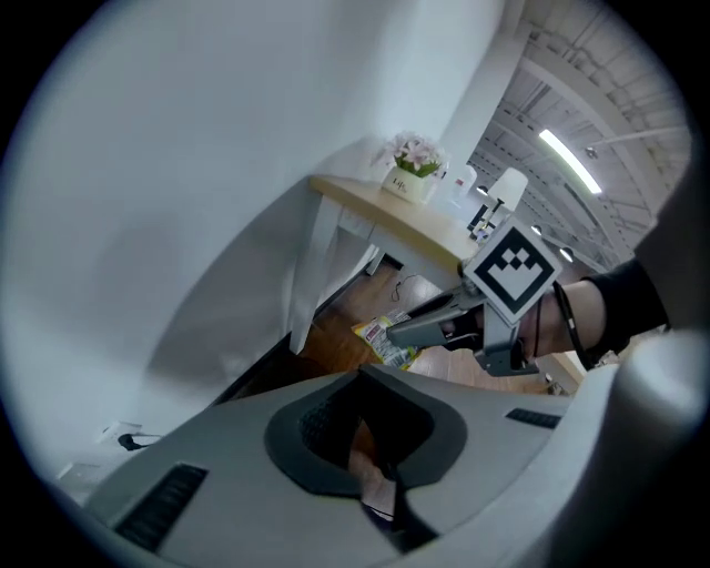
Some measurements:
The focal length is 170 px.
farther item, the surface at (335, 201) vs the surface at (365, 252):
The surface at (365, 252).
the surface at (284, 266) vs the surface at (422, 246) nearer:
The surface at (422, 246).
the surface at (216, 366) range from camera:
33.5 centimetres.
